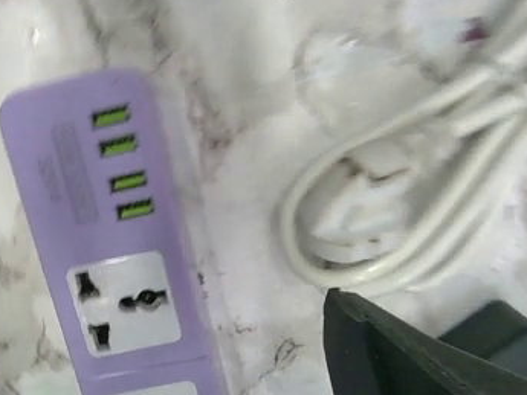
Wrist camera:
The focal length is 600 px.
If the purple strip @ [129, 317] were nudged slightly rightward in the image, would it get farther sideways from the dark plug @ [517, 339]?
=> no
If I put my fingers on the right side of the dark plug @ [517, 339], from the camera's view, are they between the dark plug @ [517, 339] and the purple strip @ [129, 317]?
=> no
